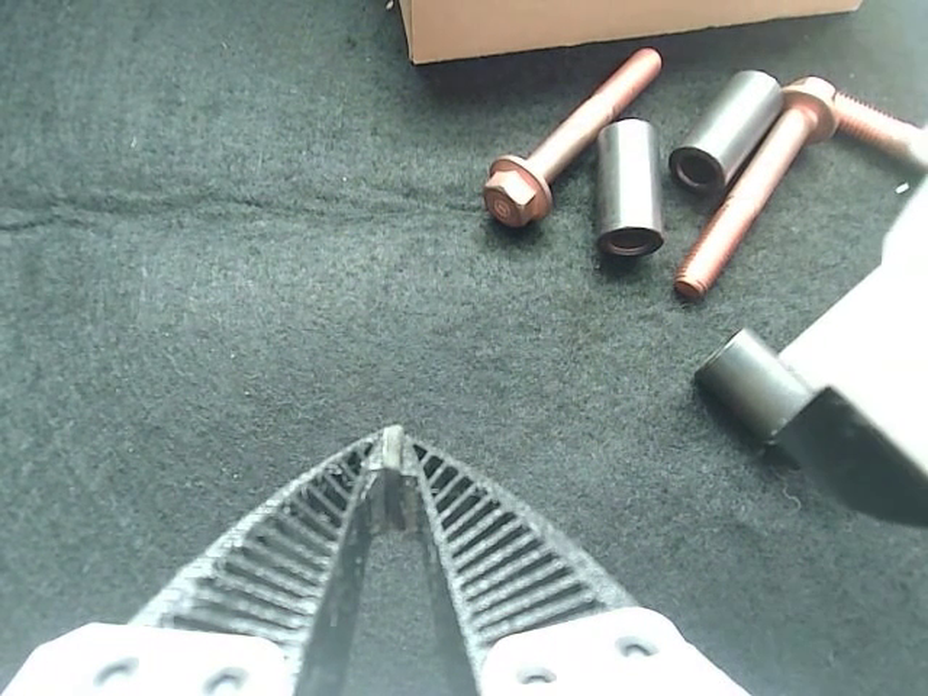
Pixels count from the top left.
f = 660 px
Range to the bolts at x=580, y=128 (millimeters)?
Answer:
178 millimeters
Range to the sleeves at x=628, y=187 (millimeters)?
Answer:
168 millimeters
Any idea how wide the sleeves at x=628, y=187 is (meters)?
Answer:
0.016 meters
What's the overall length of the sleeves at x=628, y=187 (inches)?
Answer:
1.4 inches
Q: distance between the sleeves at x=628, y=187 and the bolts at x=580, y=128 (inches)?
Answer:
0.9 inches
